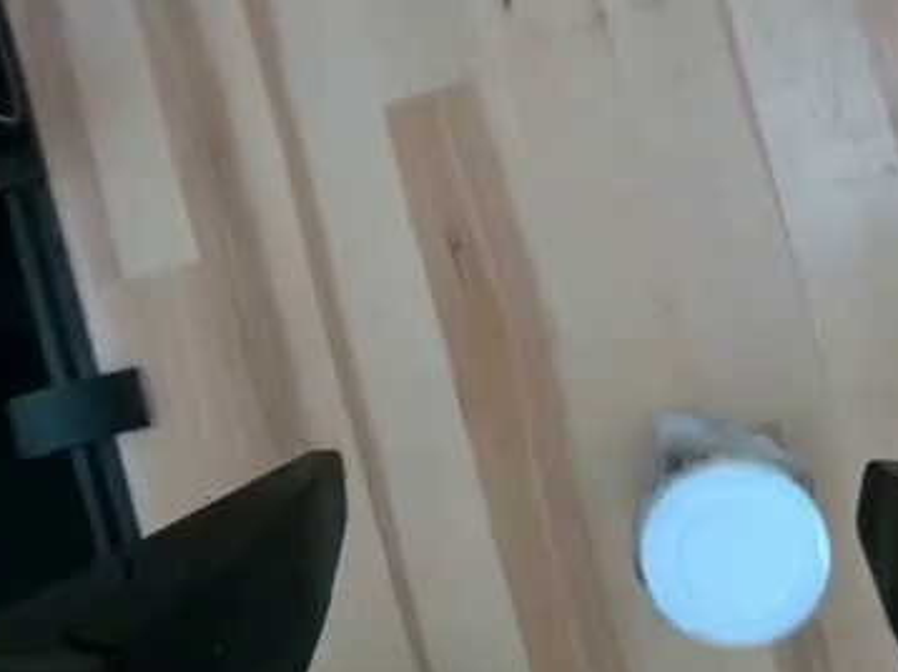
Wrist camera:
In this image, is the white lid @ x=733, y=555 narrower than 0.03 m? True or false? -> false
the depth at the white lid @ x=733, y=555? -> 0.189 m
